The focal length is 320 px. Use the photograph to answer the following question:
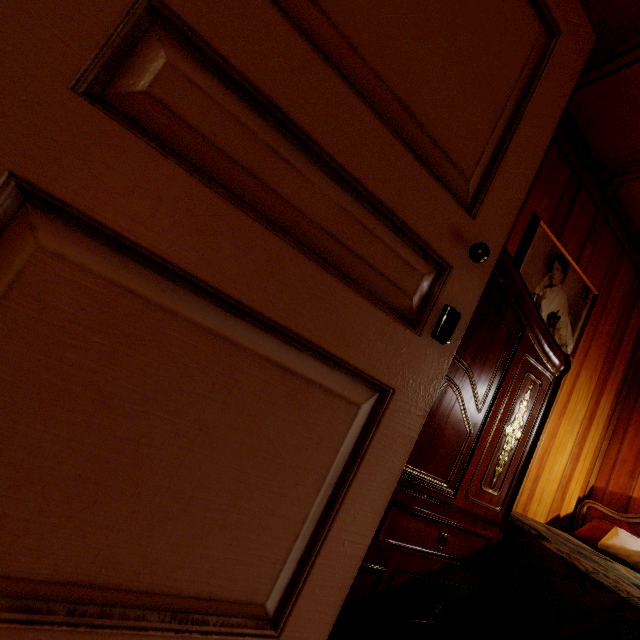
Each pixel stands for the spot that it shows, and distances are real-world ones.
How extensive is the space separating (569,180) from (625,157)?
1.08 ft

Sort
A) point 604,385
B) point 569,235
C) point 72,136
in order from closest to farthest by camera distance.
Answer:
point 72,136 → point 569,235 → point 604,385

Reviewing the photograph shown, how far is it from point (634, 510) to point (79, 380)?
12.5ft

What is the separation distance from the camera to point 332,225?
27.4 inches

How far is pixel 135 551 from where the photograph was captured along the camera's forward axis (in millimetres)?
578

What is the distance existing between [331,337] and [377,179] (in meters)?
0.38

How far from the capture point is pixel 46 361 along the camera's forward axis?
50 centimetres

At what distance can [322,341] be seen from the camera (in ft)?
2.33

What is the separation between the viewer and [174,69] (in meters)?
0.54

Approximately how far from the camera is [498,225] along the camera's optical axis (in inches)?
36.8

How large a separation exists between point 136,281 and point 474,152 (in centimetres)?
89

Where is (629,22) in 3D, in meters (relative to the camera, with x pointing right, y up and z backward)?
(1.52, 1.46, -1.57)

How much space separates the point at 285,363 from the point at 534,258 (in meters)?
2.16

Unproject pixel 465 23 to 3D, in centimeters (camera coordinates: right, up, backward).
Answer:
(37, 75, -81)

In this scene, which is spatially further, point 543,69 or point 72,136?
point 543,69

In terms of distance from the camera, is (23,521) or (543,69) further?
(543,69)

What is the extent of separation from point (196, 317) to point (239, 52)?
0.49m

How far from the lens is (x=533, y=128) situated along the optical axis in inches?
38.0

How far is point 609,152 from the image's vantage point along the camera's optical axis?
217 cm

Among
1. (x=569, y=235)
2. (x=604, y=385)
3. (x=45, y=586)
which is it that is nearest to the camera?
(x=45, y=586)

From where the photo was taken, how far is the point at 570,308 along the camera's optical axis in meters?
2.38

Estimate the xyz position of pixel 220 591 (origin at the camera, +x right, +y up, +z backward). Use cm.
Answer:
(-20, -56, -66)

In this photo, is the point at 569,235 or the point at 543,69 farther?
the point at 569,235
